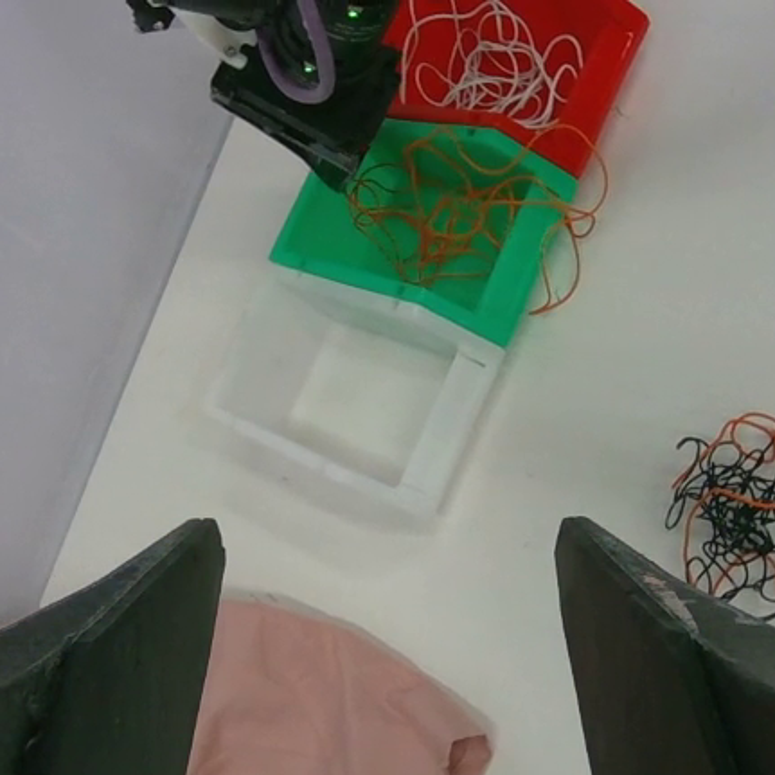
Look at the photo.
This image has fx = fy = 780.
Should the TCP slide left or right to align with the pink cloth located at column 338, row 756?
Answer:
left
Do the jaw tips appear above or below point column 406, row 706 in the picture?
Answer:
above
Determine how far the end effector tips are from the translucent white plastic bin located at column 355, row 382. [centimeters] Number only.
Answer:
44.2
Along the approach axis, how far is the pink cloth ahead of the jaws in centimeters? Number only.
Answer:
7.5
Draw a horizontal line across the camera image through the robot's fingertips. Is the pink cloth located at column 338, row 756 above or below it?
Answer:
below
